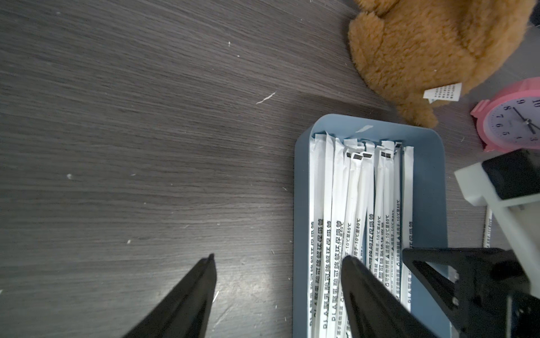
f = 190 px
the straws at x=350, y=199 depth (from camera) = 21 cm.
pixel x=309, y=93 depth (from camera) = 21 cm.
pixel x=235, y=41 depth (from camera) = 18 cm.
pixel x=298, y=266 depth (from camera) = 18 cm.
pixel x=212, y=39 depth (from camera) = 17 cm.
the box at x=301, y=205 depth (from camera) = 18 cm.
